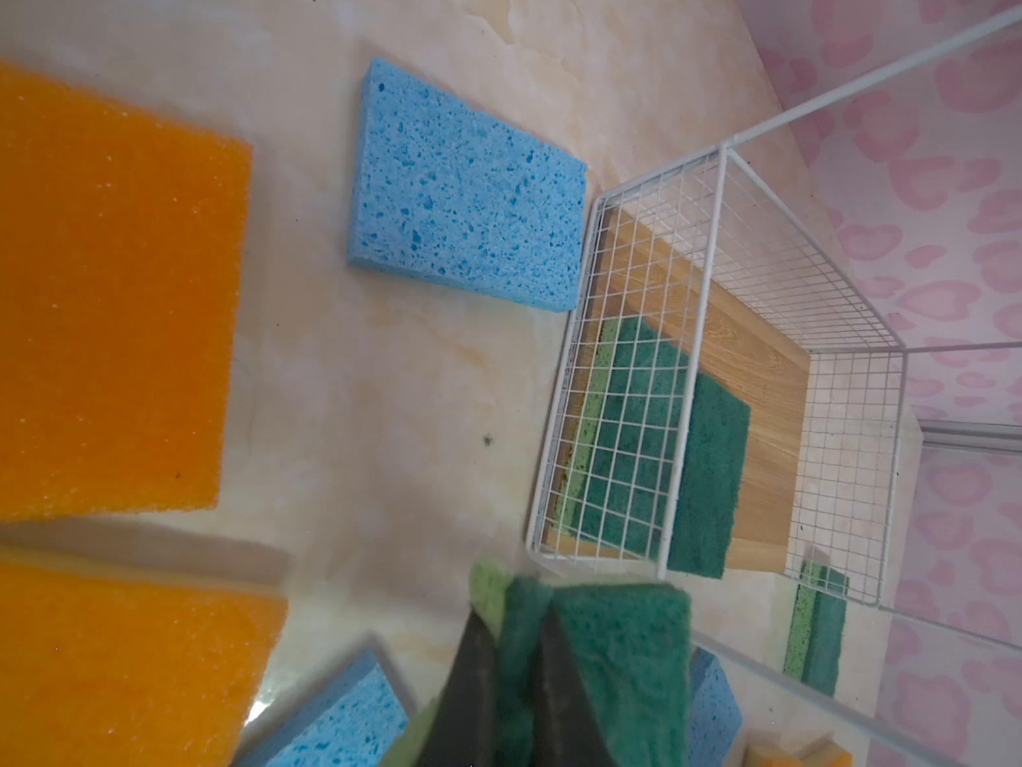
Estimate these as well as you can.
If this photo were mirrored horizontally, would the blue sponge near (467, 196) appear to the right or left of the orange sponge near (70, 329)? left
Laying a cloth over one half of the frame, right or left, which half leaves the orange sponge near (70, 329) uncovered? right
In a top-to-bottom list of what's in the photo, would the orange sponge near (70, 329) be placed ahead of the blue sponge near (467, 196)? no
